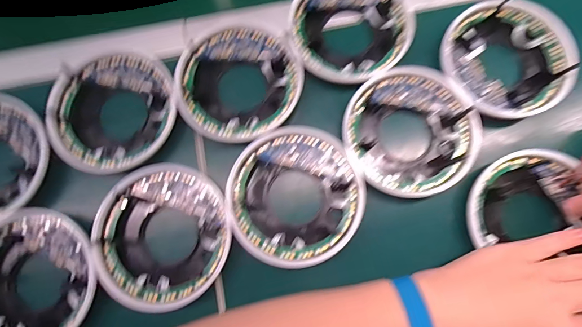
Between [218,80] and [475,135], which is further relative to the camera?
[218,80]

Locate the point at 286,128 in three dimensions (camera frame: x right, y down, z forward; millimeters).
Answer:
(-5, -36, 335)

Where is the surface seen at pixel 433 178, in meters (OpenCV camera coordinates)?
(0.146, 0.015, 0.330)

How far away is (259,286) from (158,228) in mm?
121

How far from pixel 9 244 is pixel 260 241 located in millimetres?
247

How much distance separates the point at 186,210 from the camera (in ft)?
1.047

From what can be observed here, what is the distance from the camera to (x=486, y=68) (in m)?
0.372

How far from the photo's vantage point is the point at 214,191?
1.058 feet

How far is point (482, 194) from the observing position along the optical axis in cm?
31.6

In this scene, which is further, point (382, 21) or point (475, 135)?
point (382, 21)

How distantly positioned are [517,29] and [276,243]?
0.357 m

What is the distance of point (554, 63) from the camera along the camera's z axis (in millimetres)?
354

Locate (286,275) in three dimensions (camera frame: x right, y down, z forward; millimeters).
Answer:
(-5, 122, 351)

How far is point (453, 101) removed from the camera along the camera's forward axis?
13.54 inches

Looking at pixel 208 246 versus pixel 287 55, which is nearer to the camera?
pixel 208 246

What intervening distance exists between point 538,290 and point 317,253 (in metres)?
0.181

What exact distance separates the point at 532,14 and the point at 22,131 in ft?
1.850

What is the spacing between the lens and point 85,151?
336 millimetres

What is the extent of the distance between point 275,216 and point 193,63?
0.620 ft

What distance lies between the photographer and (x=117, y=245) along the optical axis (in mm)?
322

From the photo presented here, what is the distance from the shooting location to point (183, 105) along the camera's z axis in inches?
13.37
